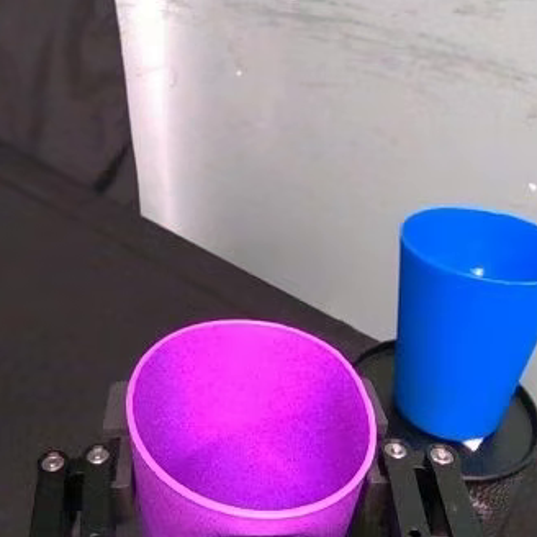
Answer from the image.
What does the blue cup located at (459, 310) measure across, in centimetres?

5.1 cm.

Estimate the actual length of the blue cup located at (459, 310). In centimetres, please.

9.5 cm.

